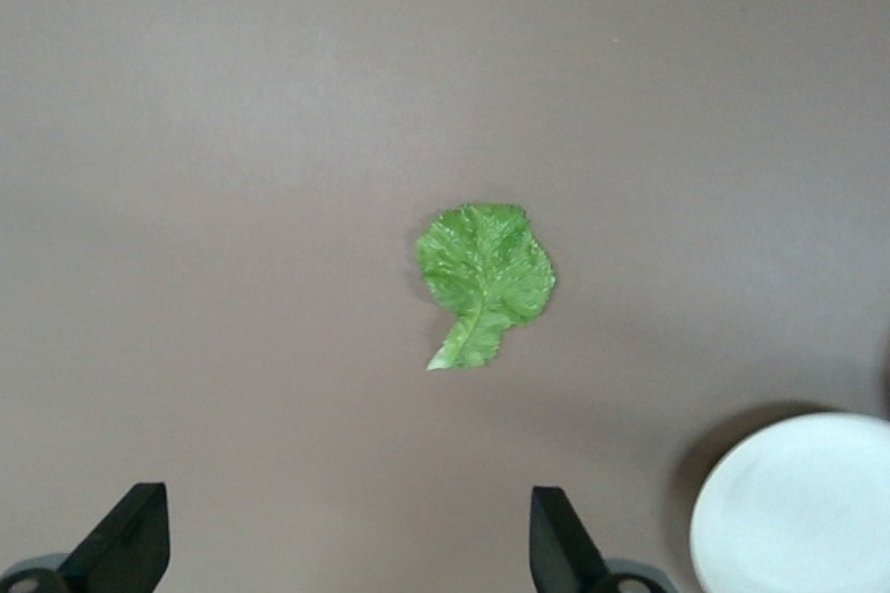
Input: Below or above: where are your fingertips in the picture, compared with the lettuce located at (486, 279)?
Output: The fingertips appear below the lettuce located at (486, 279) in the picture.
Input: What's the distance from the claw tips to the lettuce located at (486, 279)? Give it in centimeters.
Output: I'd put it at 42.5 centimeters.
